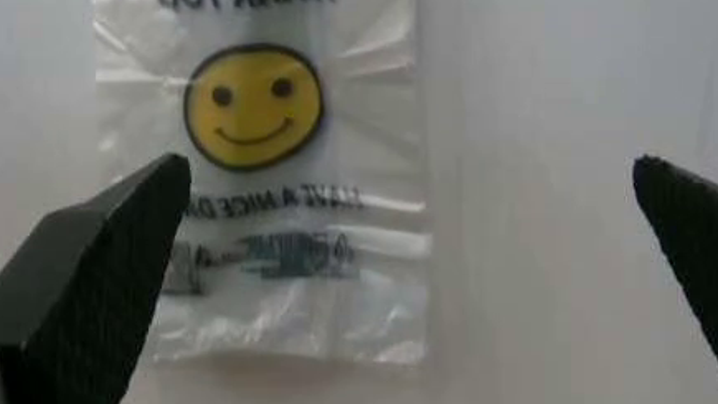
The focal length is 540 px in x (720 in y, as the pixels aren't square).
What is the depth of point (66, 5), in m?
0.506
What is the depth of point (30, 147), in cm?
54.3
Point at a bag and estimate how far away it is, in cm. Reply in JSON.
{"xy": [264, 147], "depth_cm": 49.1}
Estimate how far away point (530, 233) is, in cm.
50.5
